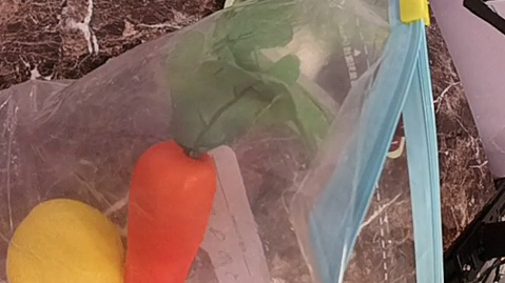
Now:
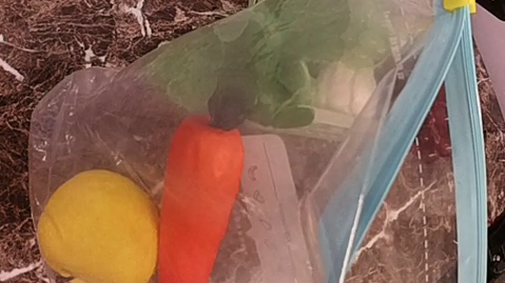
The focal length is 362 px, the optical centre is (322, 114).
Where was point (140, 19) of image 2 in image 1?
[87, 35]
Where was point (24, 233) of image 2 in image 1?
out of view
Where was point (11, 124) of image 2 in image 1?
out of view
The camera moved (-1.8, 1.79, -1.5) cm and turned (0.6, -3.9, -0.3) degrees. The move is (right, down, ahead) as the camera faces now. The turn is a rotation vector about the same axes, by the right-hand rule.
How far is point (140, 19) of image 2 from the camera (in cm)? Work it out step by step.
In image 1: (87, 35)
Lens distortion: too large to triangulate
Depth: about 27.5 cm
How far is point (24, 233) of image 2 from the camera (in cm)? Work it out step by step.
In image 1: out of view, so can't triangulate
Depth: about 17.6 cm
